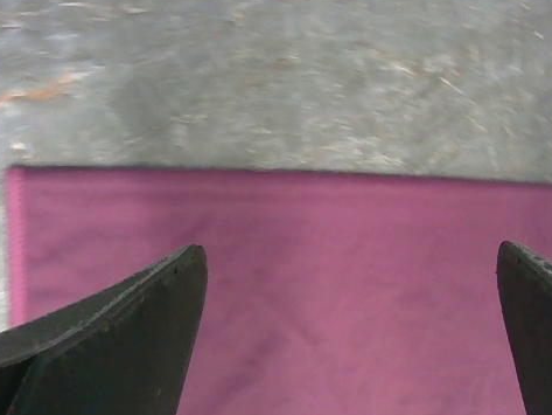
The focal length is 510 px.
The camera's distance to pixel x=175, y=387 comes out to 12.8 cm.
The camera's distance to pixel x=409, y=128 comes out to 35.5 cm.
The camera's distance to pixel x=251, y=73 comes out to 31.9 cm.
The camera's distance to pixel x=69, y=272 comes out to 31.1 cm.
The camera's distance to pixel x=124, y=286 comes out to 11.4 cm.
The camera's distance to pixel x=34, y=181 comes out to 29.8 cm.
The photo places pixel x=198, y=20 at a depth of 30.6 cm.
